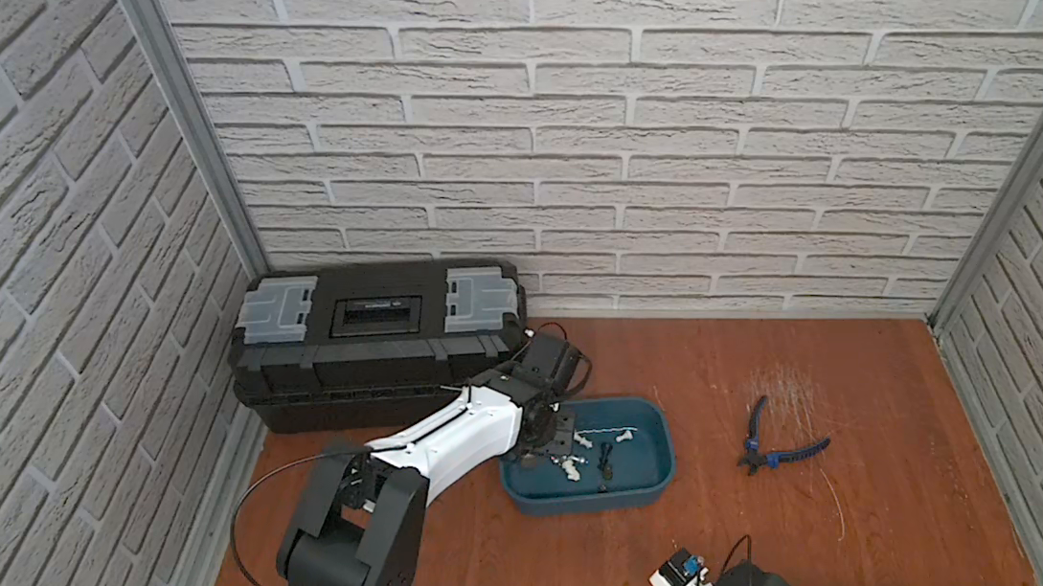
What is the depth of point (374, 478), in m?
0.560
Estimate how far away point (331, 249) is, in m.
1.160
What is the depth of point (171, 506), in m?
0.956
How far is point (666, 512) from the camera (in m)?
0.992
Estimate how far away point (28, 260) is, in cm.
68.6
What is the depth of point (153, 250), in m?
0.899
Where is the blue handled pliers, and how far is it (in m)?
(753, 459), 1.032 m
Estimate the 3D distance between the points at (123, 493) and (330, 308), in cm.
34.6
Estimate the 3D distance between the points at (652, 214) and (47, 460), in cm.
85.4
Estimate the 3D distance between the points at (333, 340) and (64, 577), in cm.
40.2
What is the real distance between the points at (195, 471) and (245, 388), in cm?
15.9
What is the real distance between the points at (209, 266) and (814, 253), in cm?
96.1
